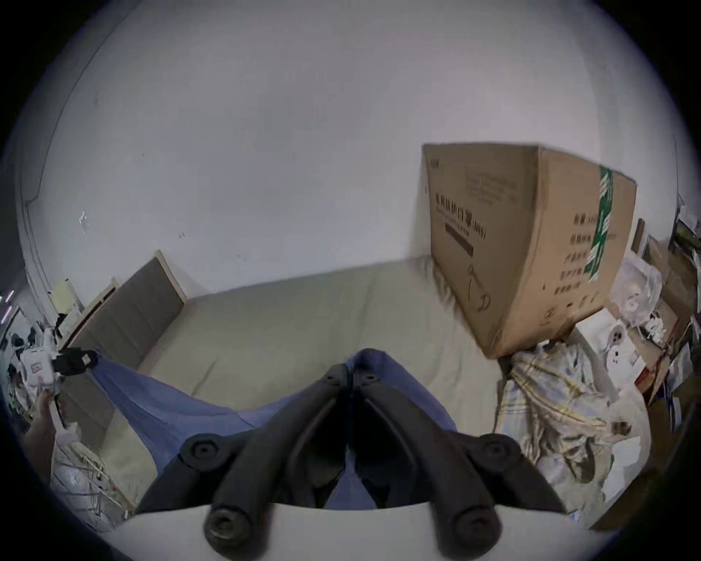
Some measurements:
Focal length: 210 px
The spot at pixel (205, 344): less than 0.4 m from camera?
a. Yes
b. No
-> b
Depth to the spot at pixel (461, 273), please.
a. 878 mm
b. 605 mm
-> b
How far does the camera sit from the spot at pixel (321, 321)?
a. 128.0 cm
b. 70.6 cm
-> b
